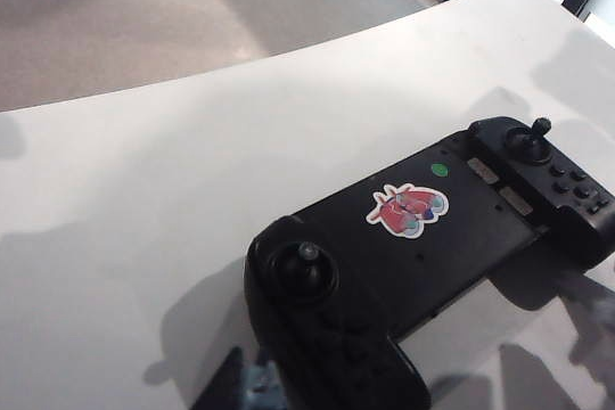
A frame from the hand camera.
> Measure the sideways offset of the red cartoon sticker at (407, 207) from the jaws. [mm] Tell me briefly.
My estimate is 68mm to the right.
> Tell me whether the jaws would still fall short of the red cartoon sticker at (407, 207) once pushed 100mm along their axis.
Yes
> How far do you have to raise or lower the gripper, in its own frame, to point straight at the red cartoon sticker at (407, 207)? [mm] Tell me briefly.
It's 82mm down in the gripper's frame.
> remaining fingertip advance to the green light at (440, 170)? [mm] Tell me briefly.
That'd be 202mm.
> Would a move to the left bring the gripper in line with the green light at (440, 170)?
No
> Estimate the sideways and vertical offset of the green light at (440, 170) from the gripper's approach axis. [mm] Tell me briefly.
You'd move 92mm to the right and 74mm down.
